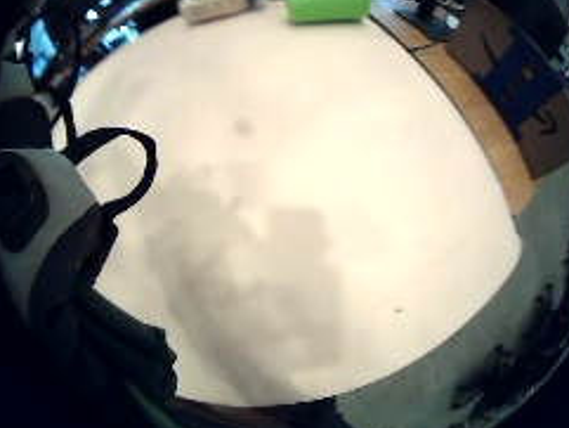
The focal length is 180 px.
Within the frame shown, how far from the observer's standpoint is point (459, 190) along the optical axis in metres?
0.124

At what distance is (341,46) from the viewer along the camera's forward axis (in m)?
0.150

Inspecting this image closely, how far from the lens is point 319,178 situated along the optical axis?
134 mm

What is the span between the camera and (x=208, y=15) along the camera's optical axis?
0.173 metres

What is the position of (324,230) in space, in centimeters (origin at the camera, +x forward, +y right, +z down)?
(13.0, 2.8, 1.2)

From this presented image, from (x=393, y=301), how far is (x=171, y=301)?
0.168 m

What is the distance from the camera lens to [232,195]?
0.449 feet

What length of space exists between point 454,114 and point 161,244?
0.319m

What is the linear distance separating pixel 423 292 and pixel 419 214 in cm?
6.4

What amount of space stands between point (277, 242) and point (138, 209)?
129 mm

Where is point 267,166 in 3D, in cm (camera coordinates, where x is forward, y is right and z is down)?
(13.8, -1.3, -3.6)

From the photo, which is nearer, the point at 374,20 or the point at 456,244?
the point at 456,244

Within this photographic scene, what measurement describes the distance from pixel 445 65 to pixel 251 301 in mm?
401

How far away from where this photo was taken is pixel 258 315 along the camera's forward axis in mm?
126

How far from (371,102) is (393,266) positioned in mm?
145

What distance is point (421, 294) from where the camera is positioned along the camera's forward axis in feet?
0.388

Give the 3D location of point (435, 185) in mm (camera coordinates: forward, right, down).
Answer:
(126, 131, -18)

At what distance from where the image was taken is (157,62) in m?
0.173

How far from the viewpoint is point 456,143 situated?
0.128m
